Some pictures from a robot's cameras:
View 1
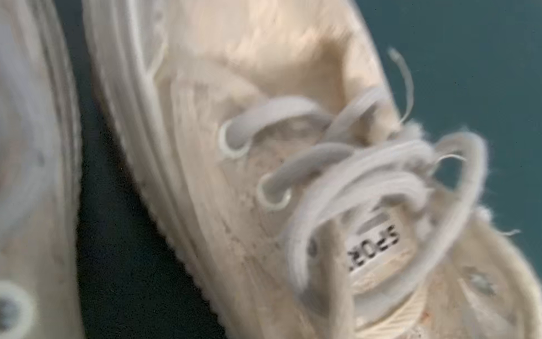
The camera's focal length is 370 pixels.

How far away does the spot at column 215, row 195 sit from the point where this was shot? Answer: Maybe 4.2 in.
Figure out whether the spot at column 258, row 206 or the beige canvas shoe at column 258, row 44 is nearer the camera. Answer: That's the spot at column 258, row 206.
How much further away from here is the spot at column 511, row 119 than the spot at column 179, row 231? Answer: Close to 4.9 in.
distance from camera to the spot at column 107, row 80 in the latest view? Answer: Roughly 4.7 in from the viewpoint.
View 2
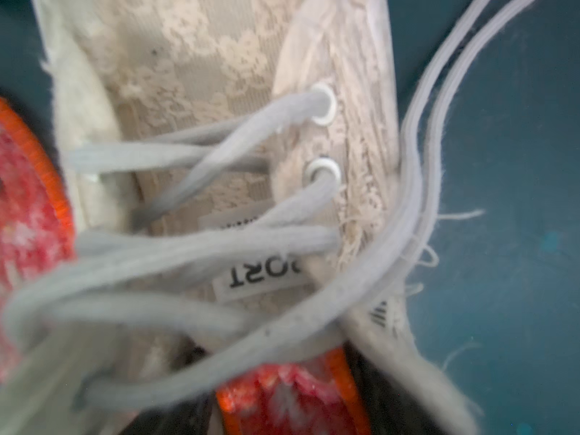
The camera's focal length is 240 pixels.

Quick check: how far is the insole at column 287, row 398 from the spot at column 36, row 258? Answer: I get 4.8 in.
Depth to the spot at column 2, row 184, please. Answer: Estimated at 3.9 in.
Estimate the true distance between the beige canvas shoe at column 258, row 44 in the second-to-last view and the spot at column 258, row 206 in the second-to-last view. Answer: Around 2.2 in.
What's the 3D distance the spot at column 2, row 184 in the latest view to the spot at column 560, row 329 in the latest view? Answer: Just about 10.6 in.
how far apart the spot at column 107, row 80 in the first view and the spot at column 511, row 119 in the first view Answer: Around 9.4 in, point to point.
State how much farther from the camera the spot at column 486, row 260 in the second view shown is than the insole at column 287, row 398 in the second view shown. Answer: The spot at column 486, row 260 in the second view shown is 1.6 in farther back.
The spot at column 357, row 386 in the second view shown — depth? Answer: Approximately 3.1 in.
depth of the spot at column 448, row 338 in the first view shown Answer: 4.5 in from the camera.
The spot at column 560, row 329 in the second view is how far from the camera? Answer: Approximately 5.0 in.
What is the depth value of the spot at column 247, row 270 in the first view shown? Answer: About 4.0 in.
